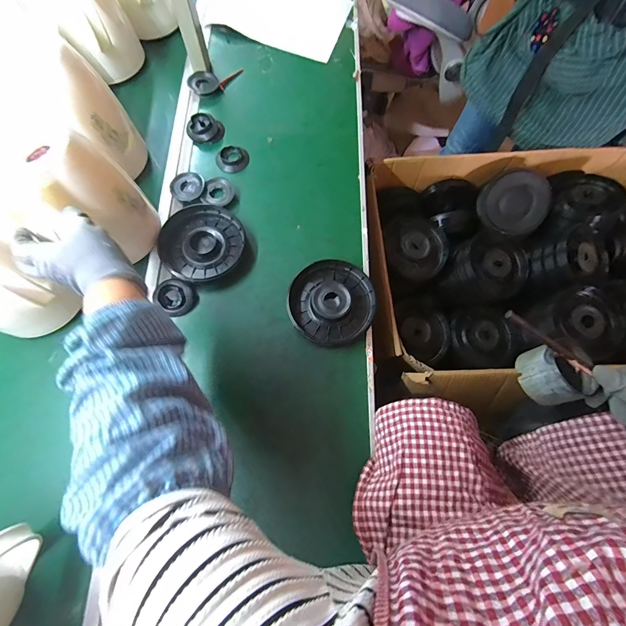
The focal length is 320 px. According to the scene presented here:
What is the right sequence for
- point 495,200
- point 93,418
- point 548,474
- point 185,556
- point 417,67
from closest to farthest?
point 185,556
point 93,418
point 548,474
point 495,200
point 417,67

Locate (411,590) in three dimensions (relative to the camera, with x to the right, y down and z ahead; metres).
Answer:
(0.061, 0.172, 0.200)

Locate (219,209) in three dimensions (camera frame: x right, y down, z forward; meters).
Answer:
(-0.163, -0.181, 0.562)

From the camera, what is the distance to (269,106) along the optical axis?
2.199ft

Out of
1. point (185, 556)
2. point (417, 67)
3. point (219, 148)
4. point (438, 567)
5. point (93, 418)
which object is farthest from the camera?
point (417, 67)

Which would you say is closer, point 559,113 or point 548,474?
point 548,474

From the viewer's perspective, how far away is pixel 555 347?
391 millimetres

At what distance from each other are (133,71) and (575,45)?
33.17 inches

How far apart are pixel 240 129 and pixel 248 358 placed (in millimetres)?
465

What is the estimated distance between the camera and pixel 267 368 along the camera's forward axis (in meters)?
0.498

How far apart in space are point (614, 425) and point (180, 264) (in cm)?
65.8

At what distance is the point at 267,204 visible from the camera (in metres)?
0.587

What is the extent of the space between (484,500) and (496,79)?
2.787 feet

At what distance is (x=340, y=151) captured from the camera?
0.645m

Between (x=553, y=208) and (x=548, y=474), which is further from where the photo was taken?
(x=553, y=208)

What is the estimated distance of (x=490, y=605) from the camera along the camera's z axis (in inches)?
7.88

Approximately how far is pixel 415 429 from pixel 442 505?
0.282 feet

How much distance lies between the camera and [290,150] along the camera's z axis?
2.102 ft

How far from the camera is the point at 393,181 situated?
0.737 metres

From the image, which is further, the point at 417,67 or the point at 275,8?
the point at 417,67

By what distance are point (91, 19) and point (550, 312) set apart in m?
0.943

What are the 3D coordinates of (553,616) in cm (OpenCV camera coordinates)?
(12.5, 15.8, 16.7)

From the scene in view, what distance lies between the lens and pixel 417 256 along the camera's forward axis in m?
0.660
